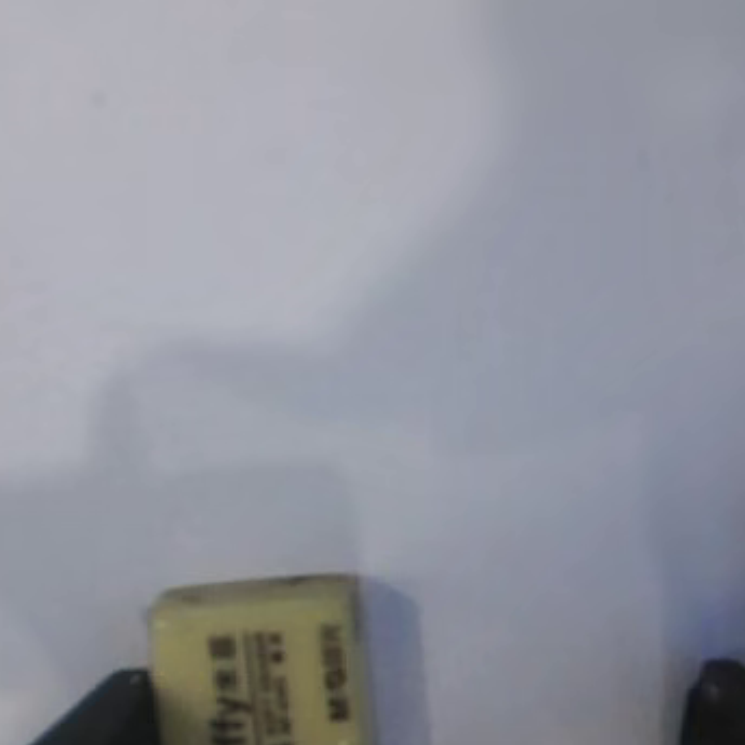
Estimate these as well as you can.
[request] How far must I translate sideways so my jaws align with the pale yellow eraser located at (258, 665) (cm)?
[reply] Left by 1.6 cm.
